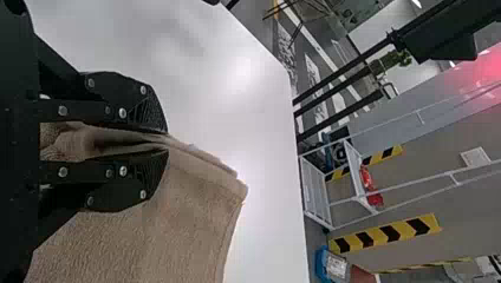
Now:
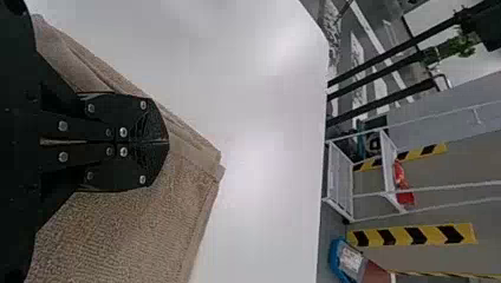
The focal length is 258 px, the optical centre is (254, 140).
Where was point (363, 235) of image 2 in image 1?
[343, 241]
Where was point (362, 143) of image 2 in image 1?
[329, 154]
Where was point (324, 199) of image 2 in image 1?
[304, 212]
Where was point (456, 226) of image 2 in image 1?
[422, 218]
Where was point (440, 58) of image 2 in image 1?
[385, 68]
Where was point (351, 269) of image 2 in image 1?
[338, 276]
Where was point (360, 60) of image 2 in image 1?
[317, 78]
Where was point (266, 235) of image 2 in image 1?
[264, 241]
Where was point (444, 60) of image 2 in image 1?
[389, 70]
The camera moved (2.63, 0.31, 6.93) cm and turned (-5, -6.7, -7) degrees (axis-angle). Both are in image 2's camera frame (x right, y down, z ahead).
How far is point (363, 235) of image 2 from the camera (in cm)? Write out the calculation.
In image 1: (343, 241)
Lens distortion: small
With the camera's turn undone = (343, 241) rotated by (5, 6.7, 7) degrees = (363, 232)
Parallax in y = 232 − 235 = -3 px, too small to triangulate
Depth by eye ≈ 190.4 cm
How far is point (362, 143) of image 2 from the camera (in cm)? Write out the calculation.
In image 1: (329, 154)
Lens distortion: small
With the camera's turn undone = (329, 154) rotated by (5, 6.7, 7) degrees = (362, 143)
Parallax in x = 362 − 362 = 0 px, too small to triangulate
Depth by eye ≈ 239.0 cm
